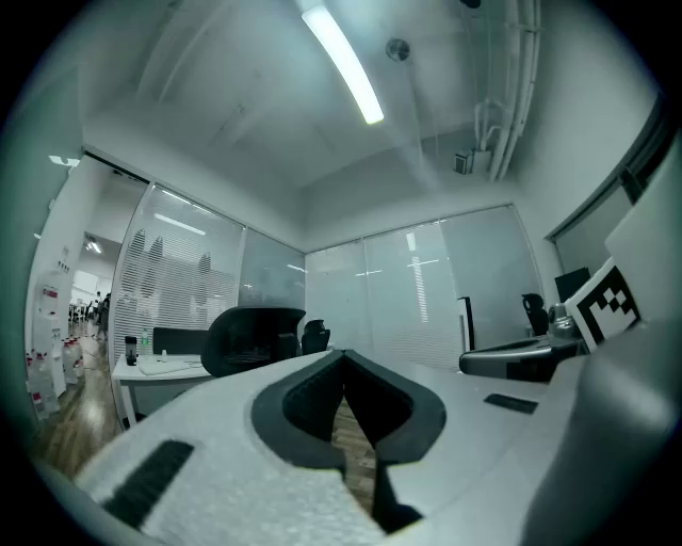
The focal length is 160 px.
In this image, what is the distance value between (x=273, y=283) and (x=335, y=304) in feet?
3.410

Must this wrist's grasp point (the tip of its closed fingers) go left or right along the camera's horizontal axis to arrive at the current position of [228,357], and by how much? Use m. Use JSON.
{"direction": "left", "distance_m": 0.287}

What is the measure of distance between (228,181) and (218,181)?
15.7cm

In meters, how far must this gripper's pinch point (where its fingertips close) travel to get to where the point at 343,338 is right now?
2.480

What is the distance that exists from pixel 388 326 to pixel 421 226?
1558 mm

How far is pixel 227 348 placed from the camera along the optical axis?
33.3cm

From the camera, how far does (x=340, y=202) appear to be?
2985mm

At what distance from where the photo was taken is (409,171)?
2458 millimetres

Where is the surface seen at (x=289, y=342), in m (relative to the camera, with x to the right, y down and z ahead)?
(-0.136, 0.185, 0.393)

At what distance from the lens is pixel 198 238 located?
1.469m

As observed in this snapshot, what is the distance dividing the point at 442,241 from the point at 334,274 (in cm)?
178.0

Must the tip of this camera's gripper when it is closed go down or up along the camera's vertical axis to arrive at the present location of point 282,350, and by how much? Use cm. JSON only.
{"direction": "down", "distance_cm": 14.8}

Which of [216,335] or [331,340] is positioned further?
[331,340]

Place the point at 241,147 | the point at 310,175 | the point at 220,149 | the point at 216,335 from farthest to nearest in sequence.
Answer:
the point at 310,175, the point at 241,147, the point at 220,149, the point at 216,335

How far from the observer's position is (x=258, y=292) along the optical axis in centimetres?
210.8

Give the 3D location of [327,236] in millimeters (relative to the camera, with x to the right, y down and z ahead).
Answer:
(-249, -678, 2951)

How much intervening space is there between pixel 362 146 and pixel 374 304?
282.7 centimetres

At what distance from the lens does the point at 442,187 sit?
2.157 metres

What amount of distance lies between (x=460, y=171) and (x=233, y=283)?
12.500ft

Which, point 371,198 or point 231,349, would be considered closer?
point 231,349

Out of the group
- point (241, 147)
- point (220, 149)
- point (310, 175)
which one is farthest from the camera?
point (310, 175)

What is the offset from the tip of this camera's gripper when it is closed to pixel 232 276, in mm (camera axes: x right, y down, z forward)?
(-1370, 0, 1697)

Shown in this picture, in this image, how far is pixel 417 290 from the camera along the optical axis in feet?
6.820

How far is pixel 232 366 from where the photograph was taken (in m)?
0.318

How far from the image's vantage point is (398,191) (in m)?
2.488

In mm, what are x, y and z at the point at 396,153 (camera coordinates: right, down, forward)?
(1098, -2350, 2644)

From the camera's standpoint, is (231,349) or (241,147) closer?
(231,349)
